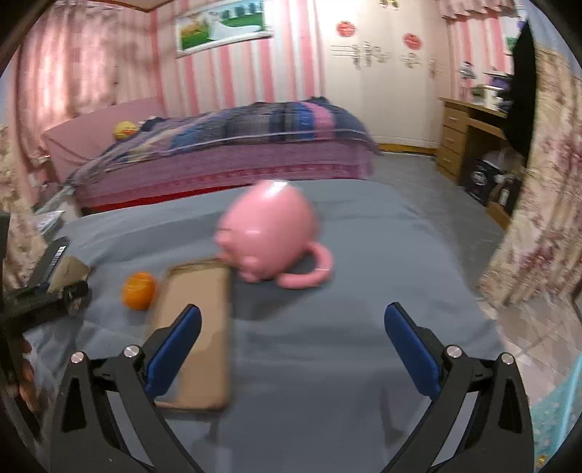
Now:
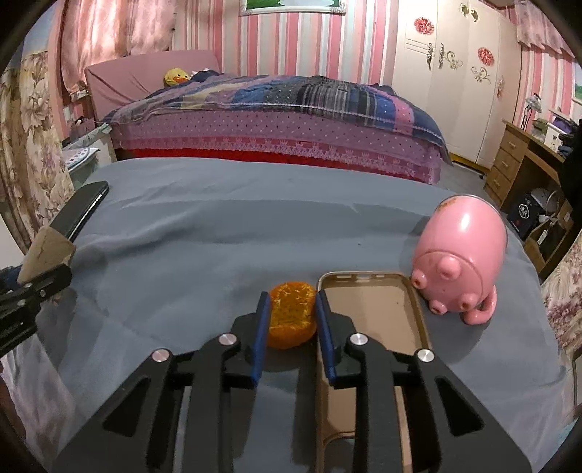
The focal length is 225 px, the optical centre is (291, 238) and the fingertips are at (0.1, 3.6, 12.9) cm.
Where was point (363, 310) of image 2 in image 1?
[190, 287]
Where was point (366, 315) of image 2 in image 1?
[190, 291]
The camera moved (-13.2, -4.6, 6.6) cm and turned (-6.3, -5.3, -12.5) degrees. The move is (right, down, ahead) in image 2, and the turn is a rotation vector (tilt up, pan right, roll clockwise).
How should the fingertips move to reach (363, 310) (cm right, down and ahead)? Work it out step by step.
Same point in image 1: (190, 287)
Lens distortion: too large to triangulate
Depth: about 14.1 cm
Right of the camera: about 4.8 cm
Down from the camera: about 4.8 cm
Offset = (right, down, depth) - fingertips = (4.8, 4.8, 14.1) - (0.1, 3.6, 12.9) = (4.7, 1.2, 1.2) cm
If I closed now, would that point be between the fingertips? maybe
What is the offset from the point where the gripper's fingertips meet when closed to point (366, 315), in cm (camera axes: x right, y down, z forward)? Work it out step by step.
Same point in image 1: (190, 291)
Lens distortion: too large to triangulate
Depth: about 13.9 cm
Right of the camera: about 5.0 cm
Down from the camera: about 5.1 cm
Offset = (right, down, depth) - fingertips = (5.0, 5.1, 13.9) - (0.1, 3.6, 12.9) = (4.9, 1.5, 1.0) cm
If I closed now, would that point be between the fingertips? maybe
